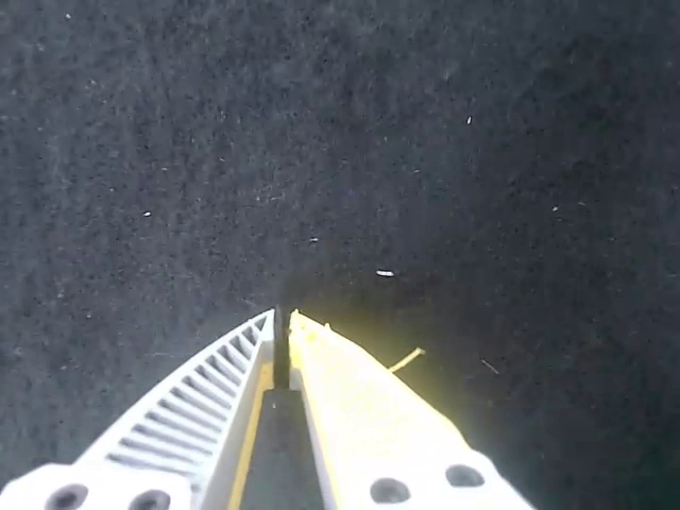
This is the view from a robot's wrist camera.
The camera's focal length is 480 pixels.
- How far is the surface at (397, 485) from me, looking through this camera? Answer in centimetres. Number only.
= 7.1
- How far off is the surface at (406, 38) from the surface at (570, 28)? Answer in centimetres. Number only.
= 4.5
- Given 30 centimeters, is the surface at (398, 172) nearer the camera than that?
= yes
